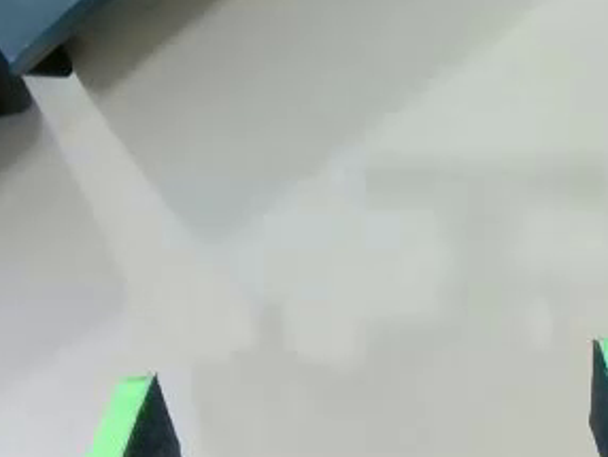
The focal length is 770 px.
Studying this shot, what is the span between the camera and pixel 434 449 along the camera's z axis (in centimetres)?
24.4

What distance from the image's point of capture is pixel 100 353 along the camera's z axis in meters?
0.27

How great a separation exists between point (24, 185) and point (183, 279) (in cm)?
7.4

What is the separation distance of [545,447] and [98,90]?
0.650ft

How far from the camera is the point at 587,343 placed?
0.764 ft

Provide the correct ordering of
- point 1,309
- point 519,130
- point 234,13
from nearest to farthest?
point 519,130, point 234,13, point 1,309

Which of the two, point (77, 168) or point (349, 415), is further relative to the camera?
point (77, 168)

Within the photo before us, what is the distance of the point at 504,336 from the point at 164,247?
0.12 metres

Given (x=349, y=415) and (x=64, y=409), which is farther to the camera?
(x=64, y=409)

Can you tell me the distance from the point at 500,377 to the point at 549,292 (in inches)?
1.24

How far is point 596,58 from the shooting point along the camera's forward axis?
0.23 meters

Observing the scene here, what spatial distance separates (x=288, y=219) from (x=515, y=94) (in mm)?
85

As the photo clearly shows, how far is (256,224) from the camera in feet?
0.85

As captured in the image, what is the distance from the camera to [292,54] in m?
0.26

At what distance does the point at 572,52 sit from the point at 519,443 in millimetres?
128

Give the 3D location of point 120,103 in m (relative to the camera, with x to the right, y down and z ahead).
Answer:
(-0.067, -0.044, 0.271)

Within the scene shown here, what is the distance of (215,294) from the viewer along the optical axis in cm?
26.2

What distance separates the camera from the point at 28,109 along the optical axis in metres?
0.28

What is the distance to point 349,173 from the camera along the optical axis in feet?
0.82

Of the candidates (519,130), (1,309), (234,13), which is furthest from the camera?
(1,309)

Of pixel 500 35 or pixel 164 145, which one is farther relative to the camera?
pixel 164 145

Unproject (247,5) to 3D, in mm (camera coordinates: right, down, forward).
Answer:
(-20, -77, 259)

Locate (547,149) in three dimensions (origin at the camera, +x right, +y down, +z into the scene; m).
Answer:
(0.077, -0.024, 0.236)
